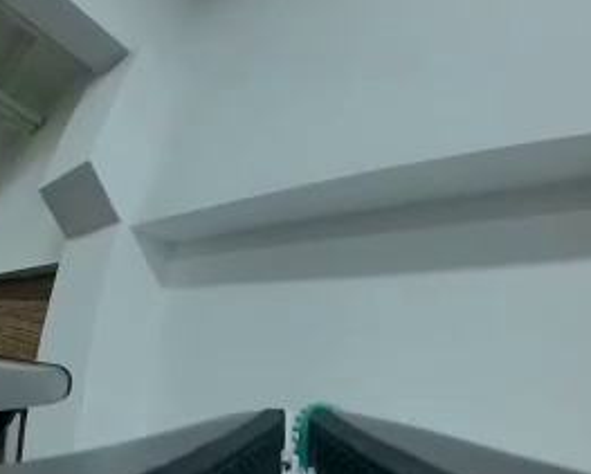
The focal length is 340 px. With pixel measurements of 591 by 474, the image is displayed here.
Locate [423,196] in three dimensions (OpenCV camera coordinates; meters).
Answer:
(0.267, -0.084, 0.681)

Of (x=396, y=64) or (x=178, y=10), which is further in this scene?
(x=178, y=10)

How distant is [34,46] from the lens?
6.722ft

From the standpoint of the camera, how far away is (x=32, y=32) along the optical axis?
1.919 m

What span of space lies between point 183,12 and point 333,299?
1.472 metres

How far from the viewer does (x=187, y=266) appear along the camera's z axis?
3.306ft

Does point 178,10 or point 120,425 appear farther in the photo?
point 178,10

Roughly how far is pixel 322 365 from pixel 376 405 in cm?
14.1

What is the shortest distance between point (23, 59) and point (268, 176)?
2881 mm

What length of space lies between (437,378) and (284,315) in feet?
1.190

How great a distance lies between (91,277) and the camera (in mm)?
939

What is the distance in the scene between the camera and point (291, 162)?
0.725 meters

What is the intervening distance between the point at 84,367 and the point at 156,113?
0.849 m

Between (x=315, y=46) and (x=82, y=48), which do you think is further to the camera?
(x=82, y=48)

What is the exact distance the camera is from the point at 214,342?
853mm

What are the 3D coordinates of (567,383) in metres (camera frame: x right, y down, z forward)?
(0.455, 0.244, 0.454)

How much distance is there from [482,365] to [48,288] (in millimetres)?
1950

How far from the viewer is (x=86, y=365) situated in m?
0.799

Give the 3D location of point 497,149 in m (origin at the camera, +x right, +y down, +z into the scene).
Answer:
(0.337, -0.146, 0.510)

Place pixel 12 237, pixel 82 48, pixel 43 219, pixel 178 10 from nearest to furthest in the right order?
pixel 82 48, pixel 178 10, pixel 43 219, pixel 12 237

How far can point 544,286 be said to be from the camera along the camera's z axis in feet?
1.739

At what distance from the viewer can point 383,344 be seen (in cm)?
64.3

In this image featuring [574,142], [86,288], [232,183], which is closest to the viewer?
[574,142]
